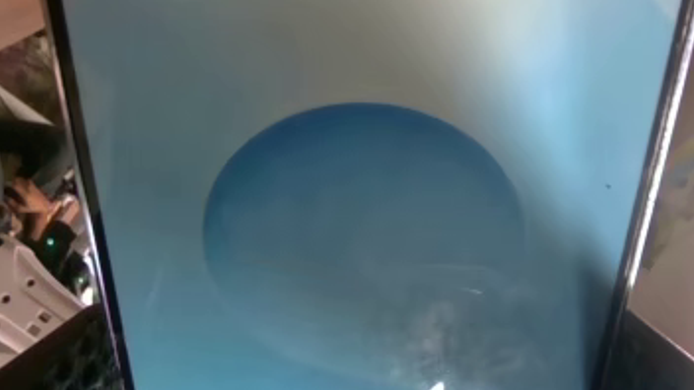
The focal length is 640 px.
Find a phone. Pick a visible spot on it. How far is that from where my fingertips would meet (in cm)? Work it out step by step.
Where the fingertips would meet: at (353, 338), depth ~ 9.5 cm
Phone: at (373, 38), depth ~ 7.4 cm
Forward = object depth - fingertip depth = 7.4 - 9.5 = -2.1 cm
Right of the fingertips ~ 0.3 cm
Down from the fingertips ~ -4.2 cm
Distance = sqrt(forward**2 + right**2 + down**2) = sqrt((-2.1)**2 + 0.3**2 + (-4.2)**2) = 4.7 cm
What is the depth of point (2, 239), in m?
0.46
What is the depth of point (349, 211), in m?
0.08
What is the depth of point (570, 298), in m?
0.09
